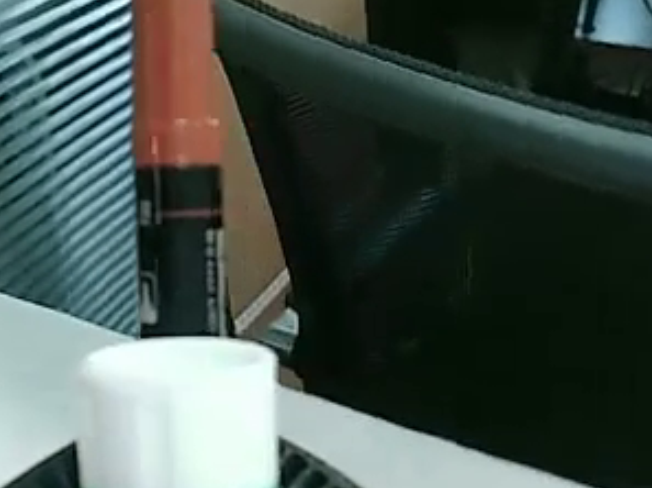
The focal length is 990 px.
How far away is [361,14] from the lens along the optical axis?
1403mm

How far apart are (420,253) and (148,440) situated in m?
0.45

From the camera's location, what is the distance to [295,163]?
54.9cm

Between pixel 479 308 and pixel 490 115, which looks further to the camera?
pixel 479 308

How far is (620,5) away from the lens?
1162 millimetres

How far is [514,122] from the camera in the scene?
1.247ft

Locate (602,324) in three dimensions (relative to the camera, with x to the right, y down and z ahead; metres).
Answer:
(0.136, 0.040, 0.502)

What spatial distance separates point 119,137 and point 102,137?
3.4 cm

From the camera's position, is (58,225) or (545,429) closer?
(545,429)

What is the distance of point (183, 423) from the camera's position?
10.3 centimetres

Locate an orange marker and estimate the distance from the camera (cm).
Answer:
[174,141], 12.2 cm

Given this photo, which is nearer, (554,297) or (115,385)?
(115,385)

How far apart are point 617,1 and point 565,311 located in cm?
76.1

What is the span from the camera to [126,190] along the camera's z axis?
3.958 feet

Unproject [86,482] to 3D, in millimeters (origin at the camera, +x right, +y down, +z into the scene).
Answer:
(-27, 27, 109)

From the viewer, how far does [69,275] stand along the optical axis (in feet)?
3.74

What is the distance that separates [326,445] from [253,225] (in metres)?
0.79

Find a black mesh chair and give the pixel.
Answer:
(543, 271)

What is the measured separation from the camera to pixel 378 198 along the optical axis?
0.53m
